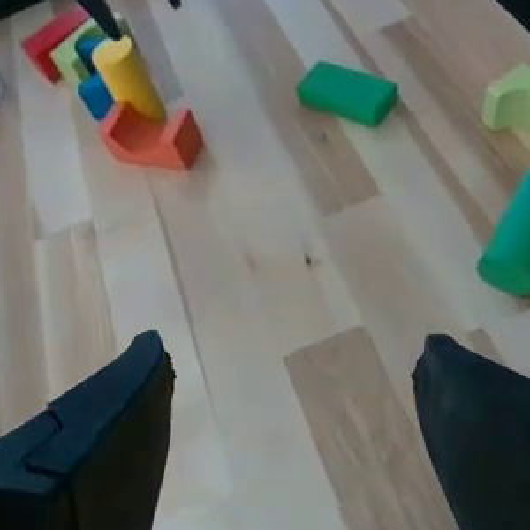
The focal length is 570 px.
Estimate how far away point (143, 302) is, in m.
0.341
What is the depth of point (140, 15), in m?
0.499
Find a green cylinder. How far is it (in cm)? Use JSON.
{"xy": [529, 230], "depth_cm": 27.5}
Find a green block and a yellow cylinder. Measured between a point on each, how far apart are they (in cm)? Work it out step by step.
Green block: pixel (348, 92), depth ≈ 36.8 cm
Yellow cylinder: pixel (121, 71), depth ≈ 38.1 cm
Gap in the image plane ≈ 15.1 cm
Depth gap = 38.1 − 36.8 = 1.3 cm
Straight-line distance = √(gap in the image plane² + depth gap²) = √(15.1² + 1.3²) = 15.2 cm
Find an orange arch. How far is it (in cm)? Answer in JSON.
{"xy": [152, 136], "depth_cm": 39.7}
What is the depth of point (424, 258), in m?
0.311
